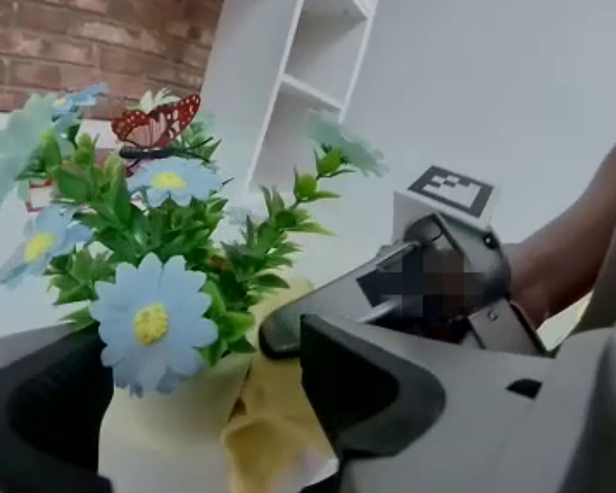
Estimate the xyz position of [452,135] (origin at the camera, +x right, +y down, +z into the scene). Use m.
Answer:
(0.488, -0.329, 0.810)

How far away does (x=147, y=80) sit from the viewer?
449 mm

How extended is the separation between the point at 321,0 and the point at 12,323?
0.793 meters

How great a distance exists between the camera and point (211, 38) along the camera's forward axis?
51.7 cm

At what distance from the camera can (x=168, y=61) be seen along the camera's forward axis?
46.2cm

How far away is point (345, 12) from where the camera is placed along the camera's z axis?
1.709ft

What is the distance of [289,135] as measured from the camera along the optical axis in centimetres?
72.1

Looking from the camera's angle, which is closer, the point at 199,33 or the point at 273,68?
the point at 273,68

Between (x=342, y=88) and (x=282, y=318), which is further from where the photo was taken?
(x=342, y=88)

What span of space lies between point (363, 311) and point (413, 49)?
1.000m

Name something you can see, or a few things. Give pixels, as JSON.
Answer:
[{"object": "cloth", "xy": [278, 428]}, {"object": "cream flower pot", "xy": [164, 454]}]

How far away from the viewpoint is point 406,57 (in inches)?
31.28

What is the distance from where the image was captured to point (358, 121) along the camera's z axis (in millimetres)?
940

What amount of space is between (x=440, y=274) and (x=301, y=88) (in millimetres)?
448

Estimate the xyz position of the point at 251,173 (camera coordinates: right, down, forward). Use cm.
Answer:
(-10.5, -14.1, 48.4)

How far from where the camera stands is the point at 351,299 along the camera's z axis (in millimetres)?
149

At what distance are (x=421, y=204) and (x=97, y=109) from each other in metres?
0.629

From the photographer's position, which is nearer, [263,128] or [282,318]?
[282,318]
